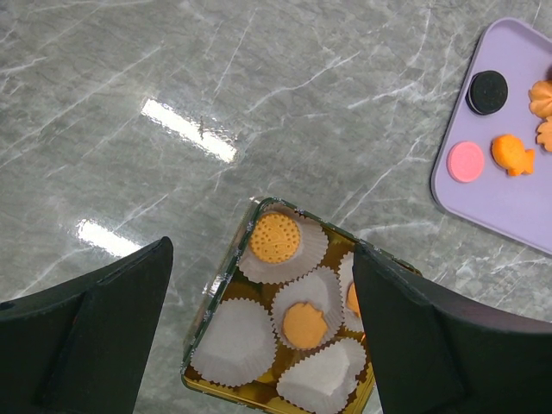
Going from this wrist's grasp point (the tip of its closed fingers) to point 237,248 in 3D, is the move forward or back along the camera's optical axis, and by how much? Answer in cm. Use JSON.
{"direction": "forward", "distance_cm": 13.5}

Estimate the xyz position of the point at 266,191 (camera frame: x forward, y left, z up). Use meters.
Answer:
(0.327, 0.008, 0.017)

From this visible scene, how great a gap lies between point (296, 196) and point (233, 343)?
0.498 feet

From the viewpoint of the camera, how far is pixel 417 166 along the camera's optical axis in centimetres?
36.1

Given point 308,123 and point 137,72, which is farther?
point 308,123

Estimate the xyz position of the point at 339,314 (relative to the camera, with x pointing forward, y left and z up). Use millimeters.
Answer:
(323, -62, -101)

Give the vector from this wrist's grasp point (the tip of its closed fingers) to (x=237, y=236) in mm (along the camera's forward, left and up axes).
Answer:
(164, 28, -8)

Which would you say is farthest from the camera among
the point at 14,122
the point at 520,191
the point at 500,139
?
the point at 520,191

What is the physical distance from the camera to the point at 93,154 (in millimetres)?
291

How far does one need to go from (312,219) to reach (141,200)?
0.15 meters

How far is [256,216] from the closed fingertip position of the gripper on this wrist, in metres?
0.13

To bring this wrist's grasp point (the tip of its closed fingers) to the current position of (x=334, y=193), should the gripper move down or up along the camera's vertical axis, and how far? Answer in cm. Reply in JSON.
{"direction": "up", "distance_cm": 3.3}

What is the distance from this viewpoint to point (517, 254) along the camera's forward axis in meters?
0.40

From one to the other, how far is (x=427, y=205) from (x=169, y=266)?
307mm

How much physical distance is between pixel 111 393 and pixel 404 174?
0.33m

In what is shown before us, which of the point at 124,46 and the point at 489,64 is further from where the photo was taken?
the point at 489,64

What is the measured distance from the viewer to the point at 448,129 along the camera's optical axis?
0.36 meters

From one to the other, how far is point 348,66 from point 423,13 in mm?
105

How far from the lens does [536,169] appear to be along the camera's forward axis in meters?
0.39

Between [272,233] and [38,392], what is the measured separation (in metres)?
0.25

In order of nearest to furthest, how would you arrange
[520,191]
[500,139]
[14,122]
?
[14,122] → [500,139] → [520,191]

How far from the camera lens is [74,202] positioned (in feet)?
0.95

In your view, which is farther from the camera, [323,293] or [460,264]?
[460,264]

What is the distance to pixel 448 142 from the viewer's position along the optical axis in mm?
364

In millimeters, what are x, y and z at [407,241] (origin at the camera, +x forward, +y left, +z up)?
(365, -144, -35)

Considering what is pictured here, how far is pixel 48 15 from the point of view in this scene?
0.908 feet

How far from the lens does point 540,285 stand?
16.18 inches
